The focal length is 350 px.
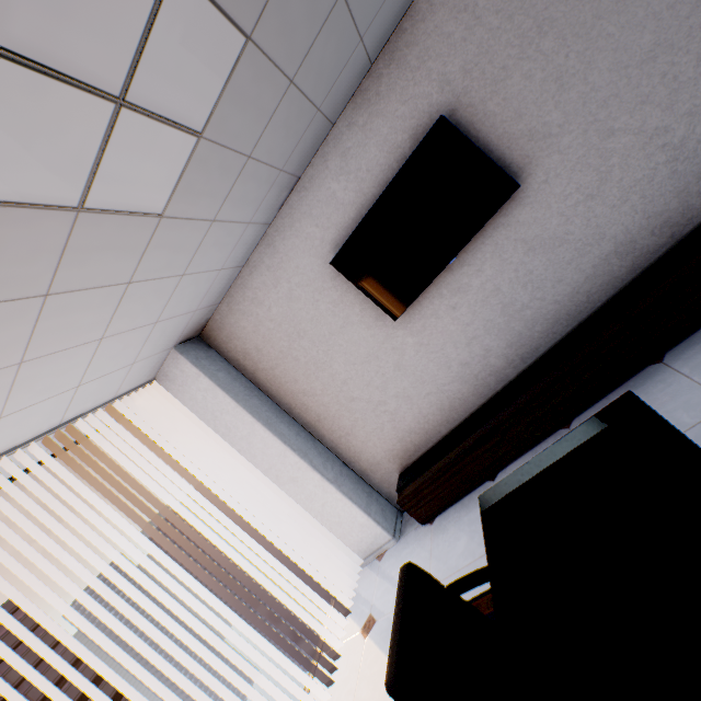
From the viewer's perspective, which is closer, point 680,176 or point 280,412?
point 680,176

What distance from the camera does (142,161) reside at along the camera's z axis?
1.65 metres

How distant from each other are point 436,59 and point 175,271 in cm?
250

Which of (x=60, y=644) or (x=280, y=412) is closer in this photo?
(x=280, y=412)

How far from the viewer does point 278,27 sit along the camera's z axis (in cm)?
174

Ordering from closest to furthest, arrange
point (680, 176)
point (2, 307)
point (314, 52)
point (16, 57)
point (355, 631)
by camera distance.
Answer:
point (16, 57)
point (2, 307)
point (314, 52)
point (680, 176)
point (355, 631)

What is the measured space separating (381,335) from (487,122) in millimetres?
1902

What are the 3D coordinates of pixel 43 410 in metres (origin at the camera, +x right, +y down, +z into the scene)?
(-2.15, 0.42, 2.45)

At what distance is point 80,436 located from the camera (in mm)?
3244

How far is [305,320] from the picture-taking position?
3527mm

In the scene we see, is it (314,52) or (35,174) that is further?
(314,52)

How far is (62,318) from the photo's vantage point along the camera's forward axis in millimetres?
1960

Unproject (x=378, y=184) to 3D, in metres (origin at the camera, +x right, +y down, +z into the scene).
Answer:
(0.24, -1.41, 2.99)

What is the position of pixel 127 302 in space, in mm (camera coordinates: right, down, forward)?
(-1495, -320, 2352)

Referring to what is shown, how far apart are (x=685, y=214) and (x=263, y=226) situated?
130 inches

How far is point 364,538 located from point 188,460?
205 centimetres

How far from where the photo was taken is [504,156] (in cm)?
271

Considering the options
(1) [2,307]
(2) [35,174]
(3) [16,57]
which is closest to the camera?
(3) [16,57]

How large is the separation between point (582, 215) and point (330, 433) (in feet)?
9.95

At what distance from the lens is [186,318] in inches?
129

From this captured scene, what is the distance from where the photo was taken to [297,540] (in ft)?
12.8

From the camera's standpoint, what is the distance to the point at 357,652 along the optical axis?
285 cm

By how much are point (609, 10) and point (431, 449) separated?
11.8ft
